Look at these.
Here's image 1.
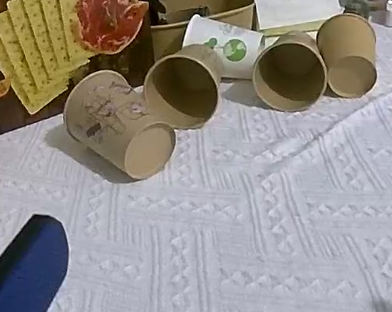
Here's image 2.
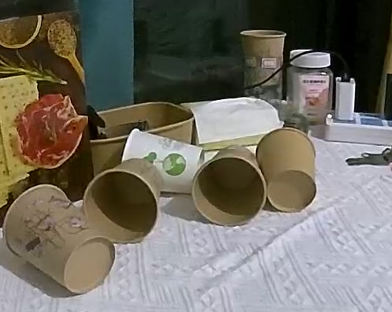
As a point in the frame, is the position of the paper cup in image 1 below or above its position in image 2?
Above.
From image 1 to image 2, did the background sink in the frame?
Yes.
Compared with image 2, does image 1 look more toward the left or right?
Left.
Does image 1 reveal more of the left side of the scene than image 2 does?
Yes.
